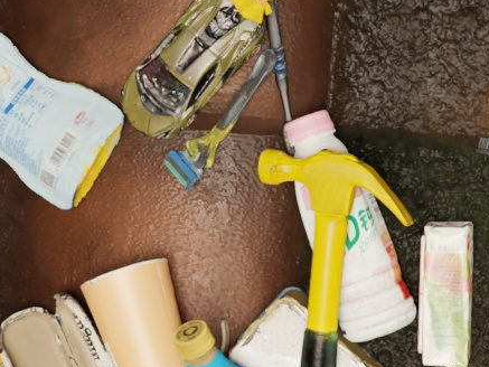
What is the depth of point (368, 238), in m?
0.85
